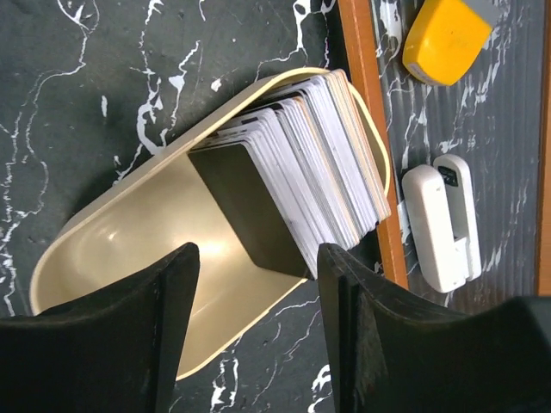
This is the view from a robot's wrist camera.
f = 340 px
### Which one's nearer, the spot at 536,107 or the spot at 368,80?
spot at 368,80

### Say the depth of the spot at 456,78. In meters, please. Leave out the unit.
0.217

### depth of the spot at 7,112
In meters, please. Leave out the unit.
0.158

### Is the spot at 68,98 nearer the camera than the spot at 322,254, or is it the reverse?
spot at 322,254

